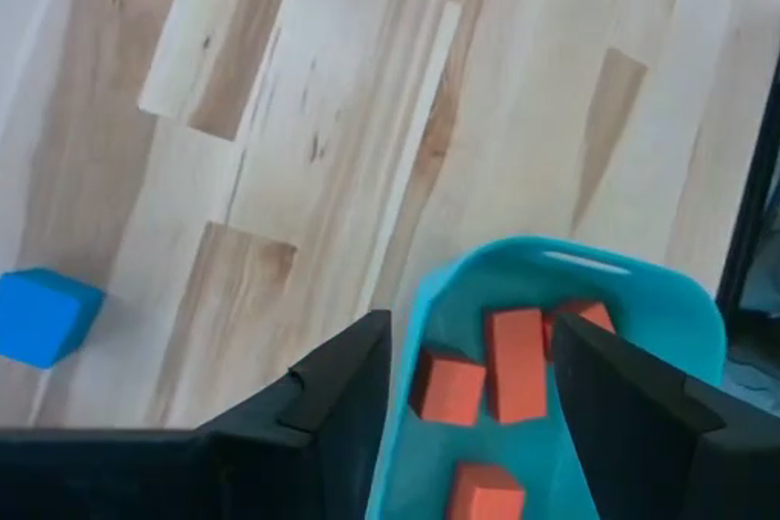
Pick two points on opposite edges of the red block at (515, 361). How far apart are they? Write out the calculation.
True size ~ 6.2 cm
Endpoints: (514, 310), (518, 422)
Size in the image = sqrt((518 - 514)**2 + (422 - 310)**2) = 112 px
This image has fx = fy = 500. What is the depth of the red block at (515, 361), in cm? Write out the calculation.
Depth = focal length * true size / size in the image = 500 * 6.2 / 112 = 27.7 cm
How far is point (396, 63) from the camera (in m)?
0.263
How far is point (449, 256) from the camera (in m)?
0.276
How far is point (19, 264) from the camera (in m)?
0.214
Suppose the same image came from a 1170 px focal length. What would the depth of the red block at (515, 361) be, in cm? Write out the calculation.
Depth = focal length * true size / size in the image = 1170 * 6.2 / 112 = 64.8 cm
